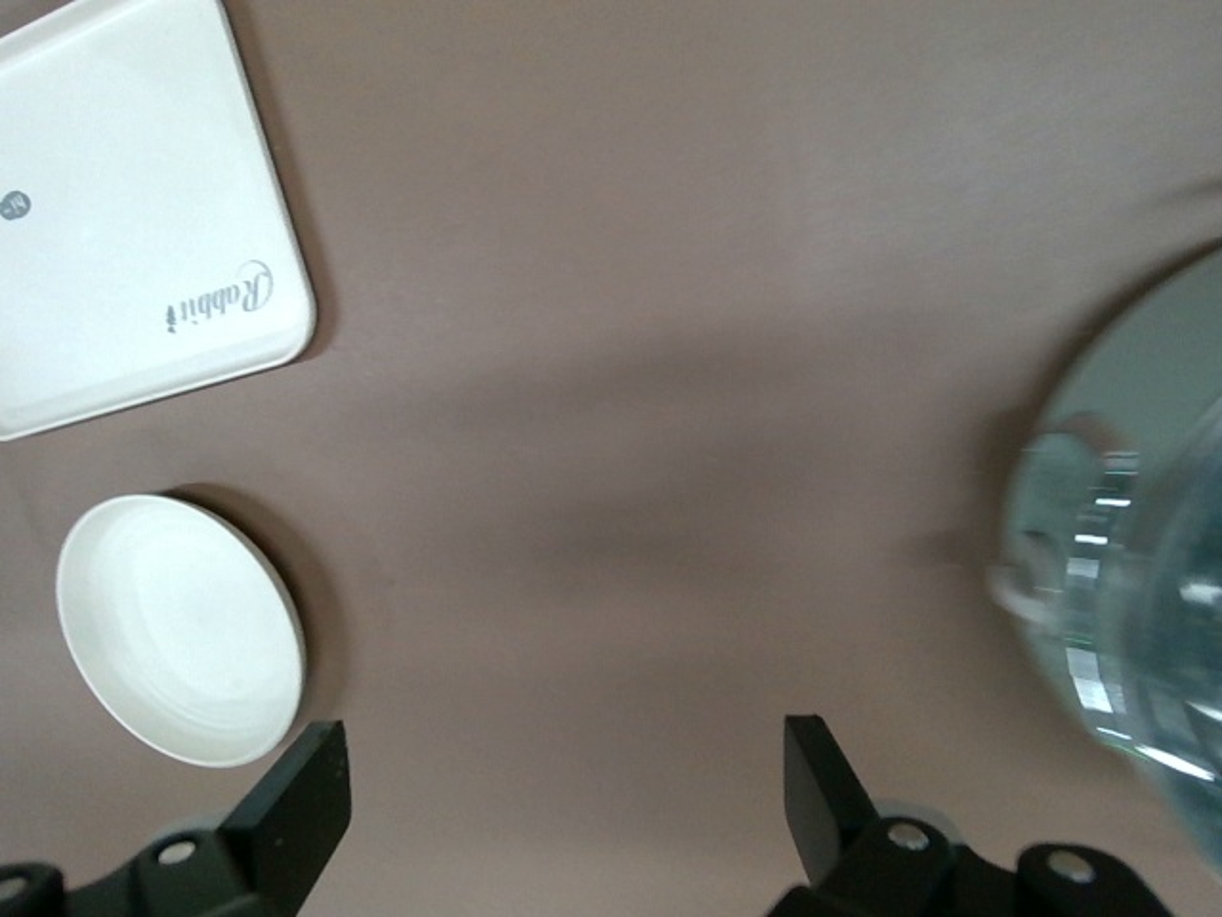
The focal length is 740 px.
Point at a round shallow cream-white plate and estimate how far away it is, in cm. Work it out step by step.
Pixel: (180, 625)
Edge pixels: (76, 523), (285, 732)
Apparent span = sqrt((285 - 76)^2 + (732 - 523)^2) = 296 px
Physical span: about 19.9 cm
Distance from the camera = focal length * physical span / apparent span = 740 * 19.9 / 296 = 49.7 cm
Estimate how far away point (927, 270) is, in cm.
33.9
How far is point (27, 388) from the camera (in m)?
0.50
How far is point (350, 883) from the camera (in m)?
0.55
